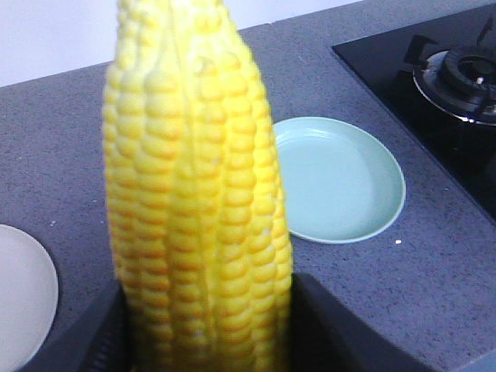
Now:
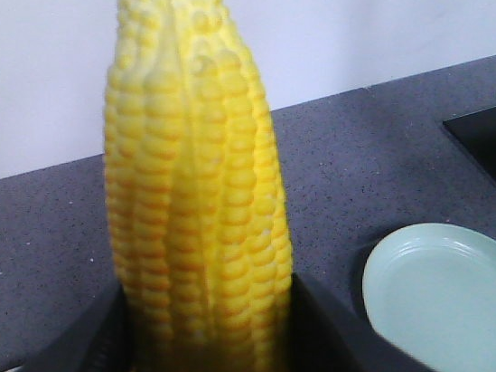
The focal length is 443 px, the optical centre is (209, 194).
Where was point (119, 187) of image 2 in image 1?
moved
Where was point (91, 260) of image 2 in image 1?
[19, 156]
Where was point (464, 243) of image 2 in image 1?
[332, 133]
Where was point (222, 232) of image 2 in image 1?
moved
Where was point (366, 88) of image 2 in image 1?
[270, 22]
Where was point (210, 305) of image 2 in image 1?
moved
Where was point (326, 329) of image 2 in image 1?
on the gripper
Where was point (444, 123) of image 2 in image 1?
[333, 48]
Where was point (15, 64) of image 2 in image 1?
out of view
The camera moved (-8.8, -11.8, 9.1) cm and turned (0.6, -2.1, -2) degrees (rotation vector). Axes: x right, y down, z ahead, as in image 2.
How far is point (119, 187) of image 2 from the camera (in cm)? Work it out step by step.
Match in image 1: it moved, so can't triangulate
Estimated depth ≈ 9.4 cm
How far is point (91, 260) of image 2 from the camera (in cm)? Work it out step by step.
Match in image 1: (19, 156)
Lens distortion: small
Without the rotation = (19, 156) rotated by (-0.6, 2.1, 2) degrees = (39, 155)
Disparity in y = 155 - 260 = -105 px
Pixels from centre = 155 - 194 = -39 px
Depth = (focal length * move down - pixels from centre * move ahead) / disparity = (443 * (-11.8) - (-39) * 9.1) / (-105) = (-5227.4 - (-354.9)) / (-105) = -4872.5 / (-105) = 46.4 cm
